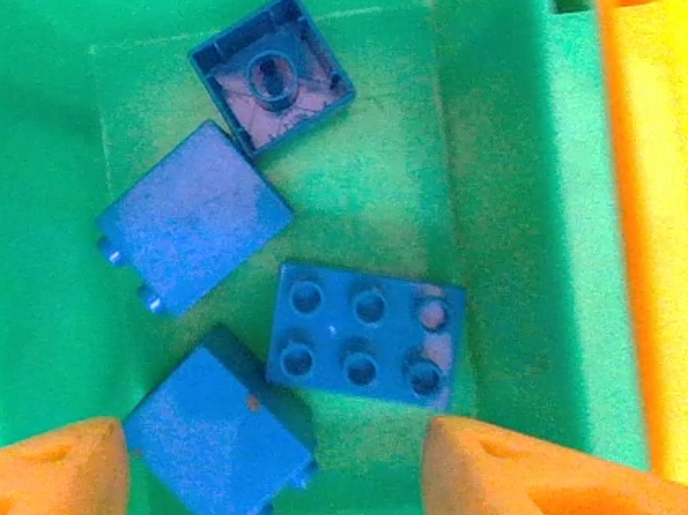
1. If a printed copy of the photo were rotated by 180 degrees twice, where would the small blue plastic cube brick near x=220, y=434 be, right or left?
left
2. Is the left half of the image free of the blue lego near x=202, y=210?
no
